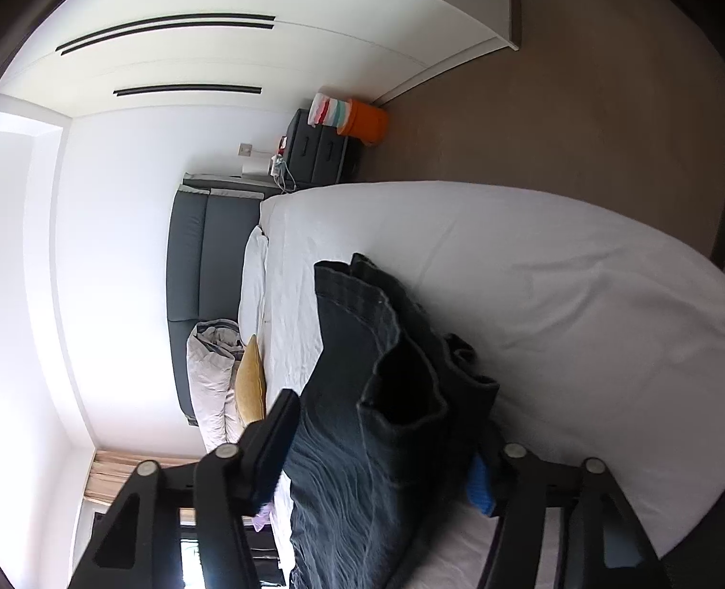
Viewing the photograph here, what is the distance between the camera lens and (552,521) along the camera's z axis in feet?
0.190

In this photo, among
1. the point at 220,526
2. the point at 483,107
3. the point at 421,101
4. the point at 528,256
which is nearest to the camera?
the point at 220,526

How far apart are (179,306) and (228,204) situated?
81.6 cm

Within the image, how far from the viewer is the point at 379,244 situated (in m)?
0.213

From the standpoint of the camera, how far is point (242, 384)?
1.109 m

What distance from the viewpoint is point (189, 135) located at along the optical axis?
163.7 centimetres

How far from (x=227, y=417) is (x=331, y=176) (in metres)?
1.599

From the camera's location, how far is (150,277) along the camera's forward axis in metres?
1.776

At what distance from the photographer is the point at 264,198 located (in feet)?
5.885

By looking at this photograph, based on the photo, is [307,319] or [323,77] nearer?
[307,319]

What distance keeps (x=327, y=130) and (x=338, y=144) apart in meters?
0.117

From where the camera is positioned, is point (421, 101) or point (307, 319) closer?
point (307, 319)

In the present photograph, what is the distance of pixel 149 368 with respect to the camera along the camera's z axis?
6.206 feet

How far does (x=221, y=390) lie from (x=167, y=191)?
145.4 cm

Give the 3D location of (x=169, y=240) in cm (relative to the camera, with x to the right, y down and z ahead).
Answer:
(-135.1, -40.8, 172.6)

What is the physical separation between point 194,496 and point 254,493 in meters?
0.016

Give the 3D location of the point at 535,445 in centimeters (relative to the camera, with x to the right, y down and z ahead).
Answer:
(5.8, 4.9, 7.6)

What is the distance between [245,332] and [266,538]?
1.527 metres

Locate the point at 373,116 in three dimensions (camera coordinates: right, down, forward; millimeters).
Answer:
(59, -971, 1385)

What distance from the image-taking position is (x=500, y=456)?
6.9 centimetres

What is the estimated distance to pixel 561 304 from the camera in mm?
78

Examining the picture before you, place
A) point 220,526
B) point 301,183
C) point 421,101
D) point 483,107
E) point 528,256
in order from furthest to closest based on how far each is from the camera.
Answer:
point 301,183 > point 421,101 > point 483,107 > point 528,256 > point 220,526
